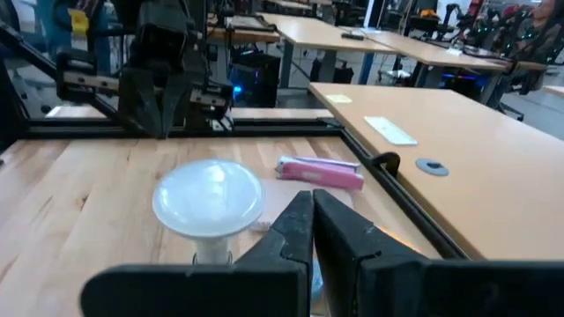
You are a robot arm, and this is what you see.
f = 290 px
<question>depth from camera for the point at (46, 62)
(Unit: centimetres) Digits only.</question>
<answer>51.1</answer>
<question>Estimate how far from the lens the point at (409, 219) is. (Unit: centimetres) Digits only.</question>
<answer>49.4</answer>
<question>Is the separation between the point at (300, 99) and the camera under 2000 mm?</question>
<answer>Nope</answer>
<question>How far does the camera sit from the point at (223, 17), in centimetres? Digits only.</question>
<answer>191.2</answer>
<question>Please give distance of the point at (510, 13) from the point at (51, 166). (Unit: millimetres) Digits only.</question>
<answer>3881</answer>
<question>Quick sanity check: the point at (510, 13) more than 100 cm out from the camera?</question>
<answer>Yep</answer>
